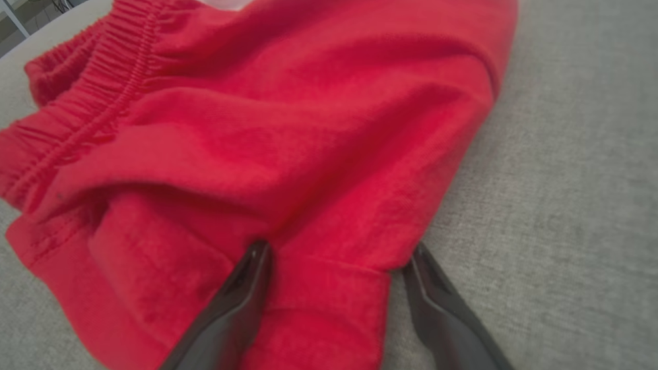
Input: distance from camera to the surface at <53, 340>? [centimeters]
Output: 12.0 cm
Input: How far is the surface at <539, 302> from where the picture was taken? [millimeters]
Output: 78 mm
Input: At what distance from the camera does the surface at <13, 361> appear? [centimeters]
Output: 12.2 cm
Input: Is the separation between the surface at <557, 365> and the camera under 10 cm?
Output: Yes
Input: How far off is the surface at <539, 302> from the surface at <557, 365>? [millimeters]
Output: 15 mm
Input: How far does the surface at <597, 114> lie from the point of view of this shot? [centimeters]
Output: 10.4 cm
